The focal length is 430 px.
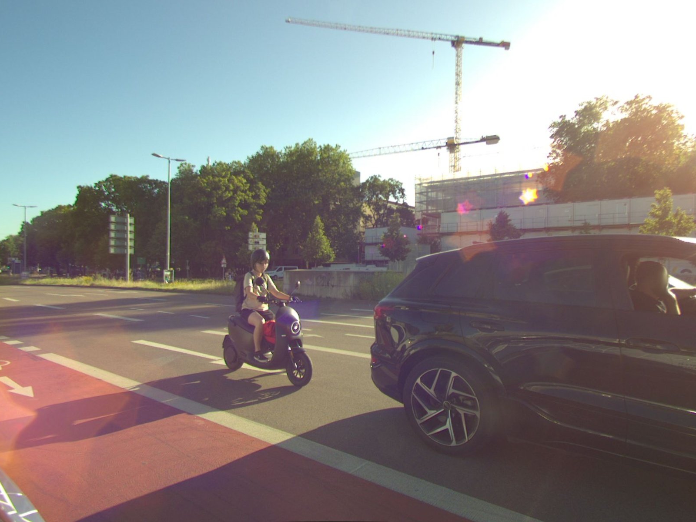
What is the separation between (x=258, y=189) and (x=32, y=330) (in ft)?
193

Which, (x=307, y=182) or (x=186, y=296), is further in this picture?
(x=307, y=182)

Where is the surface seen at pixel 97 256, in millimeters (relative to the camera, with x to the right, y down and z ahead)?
(-40689, -667, 69289)

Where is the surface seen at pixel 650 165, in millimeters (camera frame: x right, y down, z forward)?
(33758, -10312, 49301)

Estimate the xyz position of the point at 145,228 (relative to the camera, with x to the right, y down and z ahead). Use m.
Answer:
(-34.66, -5.47, 73.29)

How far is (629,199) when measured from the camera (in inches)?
1681

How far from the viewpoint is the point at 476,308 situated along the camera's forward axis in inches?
126

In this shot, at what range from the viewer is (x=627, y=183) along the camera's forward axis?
52.8 meters

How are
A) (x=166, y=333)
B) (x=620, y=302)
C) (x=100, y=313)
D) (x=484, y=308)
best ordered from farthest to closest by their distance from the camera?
(x=100, y=313) → (x=166, y=333) → (x=484, y=308) → (x=620, y=302)

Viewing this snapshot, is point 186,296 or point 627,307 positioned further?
point 186,296

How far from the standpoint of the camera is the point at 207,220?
67.8 m

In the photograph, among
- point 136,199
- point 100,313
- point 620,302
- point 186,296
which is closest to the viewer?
point 620,302

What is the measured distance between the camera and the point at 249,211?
64316 millimetres

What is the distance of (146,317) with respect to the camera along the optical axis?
41.8ft

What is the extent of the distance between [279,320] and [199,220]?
6022 cm

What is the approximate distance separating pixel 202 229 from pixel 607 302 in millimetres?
74782

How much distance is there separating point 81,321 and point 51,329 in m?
1.64

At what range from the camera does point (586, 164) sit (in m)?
53.4

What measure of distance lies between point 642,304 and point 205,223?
6574cm

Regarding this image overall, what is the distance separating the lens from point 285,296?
5872mm

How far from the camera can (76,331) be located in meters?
10.1

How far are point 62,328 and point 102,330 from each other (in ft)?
4.15
